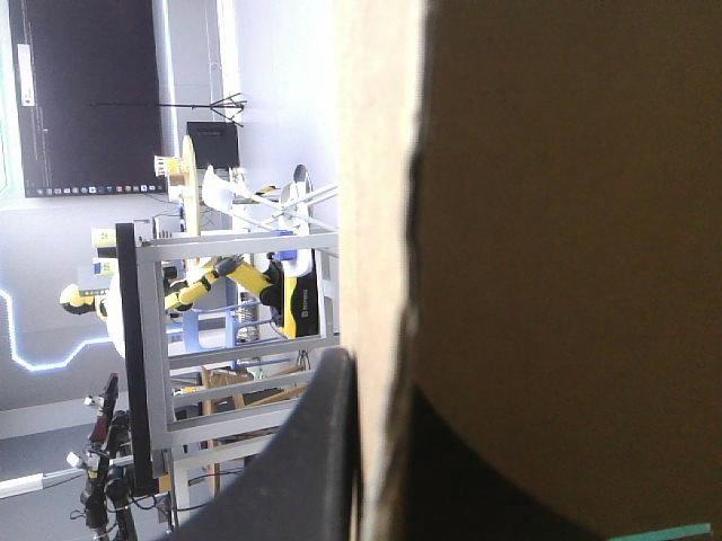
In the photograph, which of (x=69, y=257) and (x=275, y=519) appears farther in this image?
(x=69, y=257)

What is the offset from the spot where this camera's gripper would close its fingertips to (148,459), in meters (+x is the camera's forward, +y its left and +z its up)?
(1.030, 0.427, -0.412)

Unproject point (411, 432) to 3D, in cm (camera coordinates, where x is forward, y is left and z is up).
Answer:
(8.2, -0.8, -2.8)

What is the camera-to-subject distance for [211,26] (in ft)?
13.340

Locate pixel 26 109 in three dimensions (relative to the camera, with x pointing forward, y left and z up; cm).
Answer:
(376.1, 220.1, 88.8)

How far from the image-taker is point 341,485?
0.232 ft

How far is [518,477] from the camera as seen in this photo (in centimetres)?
9.2

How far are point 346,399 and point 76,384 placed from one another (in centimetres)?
459.4

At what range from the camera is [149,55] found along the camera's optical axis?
12.944 ft

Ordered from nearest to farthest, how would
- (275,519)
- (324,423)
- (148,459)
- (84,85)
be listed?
1. (275,519)
2. (324,423)
3. (148,459)
4. (84,85)

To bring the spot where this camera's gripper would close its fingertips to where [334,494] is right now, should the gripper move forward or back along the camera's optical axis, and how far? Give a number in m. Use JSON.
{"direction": "back", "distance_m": 0.053}

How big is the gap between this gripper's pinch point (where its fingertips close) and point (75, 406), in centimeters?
462.2

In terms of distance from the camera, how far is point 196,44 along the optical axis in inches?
159.62

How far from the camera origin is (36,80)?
376.0 centimetres

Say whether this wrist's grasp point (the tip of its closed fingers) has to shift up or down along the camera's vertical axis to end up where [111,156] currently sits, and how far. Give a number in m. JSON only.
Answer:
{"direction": "up", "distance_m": 0.639}

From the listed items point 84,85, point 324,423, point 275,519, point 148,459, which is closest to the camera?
point 275,519

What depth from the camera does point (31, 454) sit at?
3797 millimetres

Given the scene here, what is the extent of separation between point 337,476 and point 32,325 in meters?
4.525

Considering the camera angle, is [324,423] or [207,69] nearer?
[324,423]

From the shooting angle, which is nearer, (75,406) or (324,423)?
(324,423)

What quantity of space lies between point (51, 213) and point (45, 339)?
89.6 centimetres

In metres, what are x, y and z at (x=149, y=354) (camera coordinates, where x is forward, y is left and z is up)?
(1.147, 0.423, -0.229)

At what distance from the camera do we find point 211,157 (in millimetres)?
3890

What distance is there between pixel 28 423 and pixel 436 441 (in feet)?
15.618

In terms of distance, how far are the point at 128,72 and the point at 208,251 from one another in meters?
3.187

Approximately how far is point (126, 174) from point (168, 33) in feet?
3.407

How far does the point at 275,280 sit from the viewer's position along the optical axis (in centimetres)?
248.0
